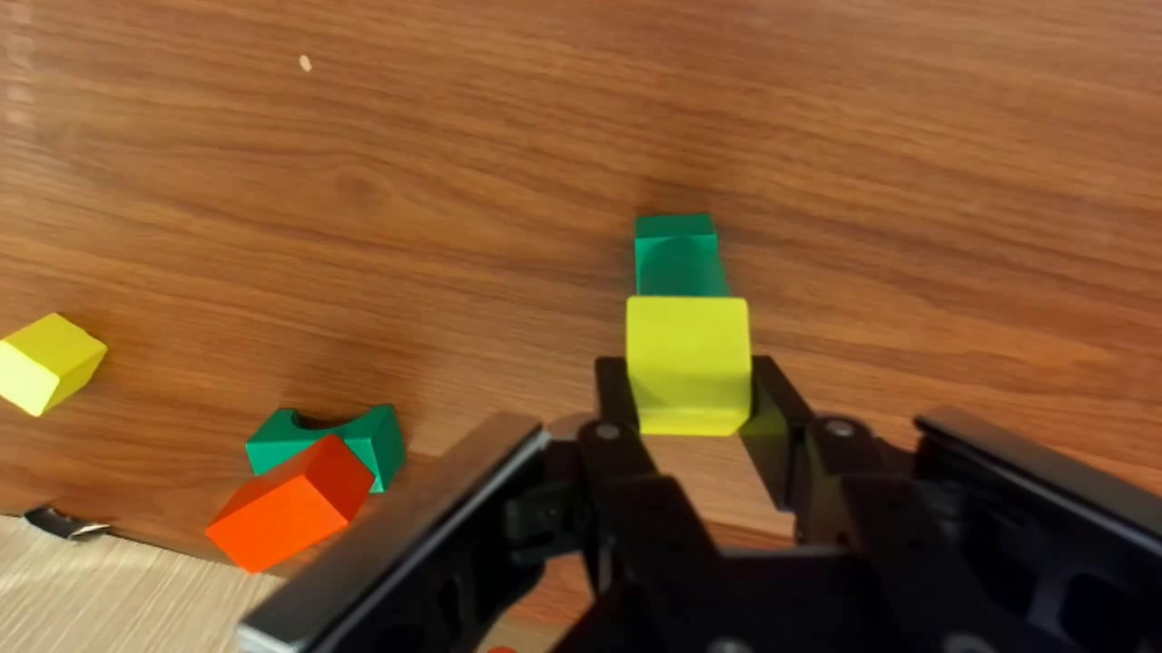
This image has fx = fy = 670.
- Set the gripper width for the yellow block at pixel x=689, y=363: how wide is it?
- It measures about 3.0 cm.
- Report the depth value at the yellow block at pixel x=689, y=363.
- Its depth is about 16.1 cm.
